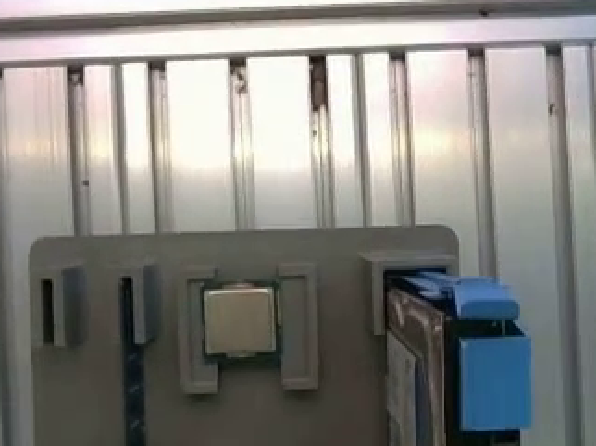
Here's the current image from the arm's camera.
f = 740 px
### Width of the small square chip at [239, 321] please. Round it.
about 3 cm

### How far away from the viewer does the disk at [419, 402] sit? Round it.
about 25 cm

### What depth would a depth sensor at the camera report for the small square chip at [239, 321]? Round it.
about 34 cm

